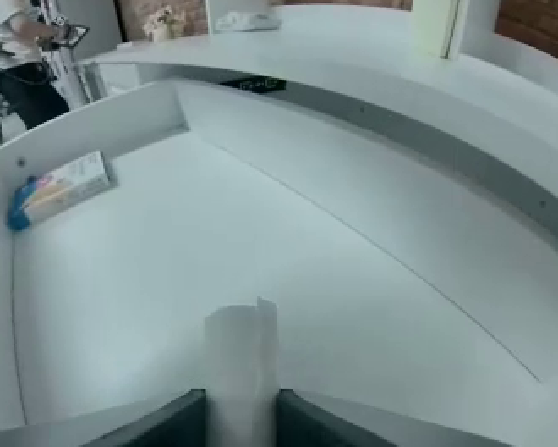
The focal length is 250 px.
- Quick one: depth of the point at (229, 251)?
- 19.9cm
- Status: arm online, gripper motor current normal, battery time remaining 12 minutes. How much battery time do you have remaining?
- 12 minutes
- Which is closer: the packet seen at (61, 187), the point at (279, 315)?
- The point at (279, 315)
- Guess how far the point at (323, 139) is from the lens.
- 20.1cm
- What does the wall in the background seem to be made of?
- It seems to be made of brick.
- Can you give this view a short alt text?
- A gripper holds a pale object above a white, curved counter in a room with brick walls.
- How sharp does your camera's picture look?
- Somewhat soft and blurry
